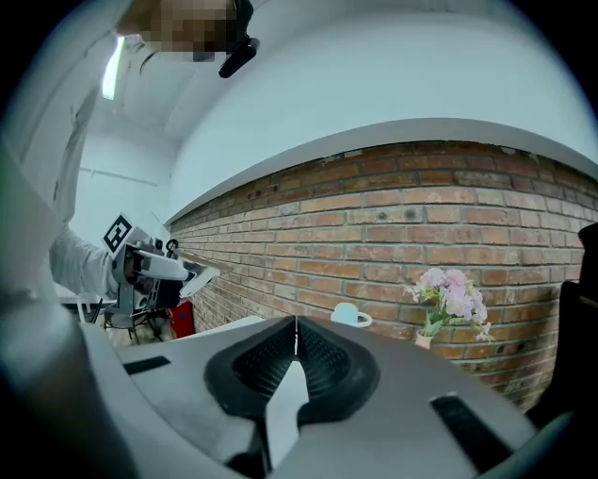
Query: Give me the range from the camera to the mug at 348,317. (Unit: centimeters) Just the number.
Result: 34.1
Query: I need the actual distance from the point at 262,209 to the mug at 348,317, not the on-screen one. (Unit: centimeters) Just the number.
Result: 58.1
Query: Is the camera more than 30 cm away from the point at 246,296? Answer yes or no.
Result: yes
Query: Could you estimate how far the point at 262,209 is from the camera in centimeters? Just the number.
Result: 67.9
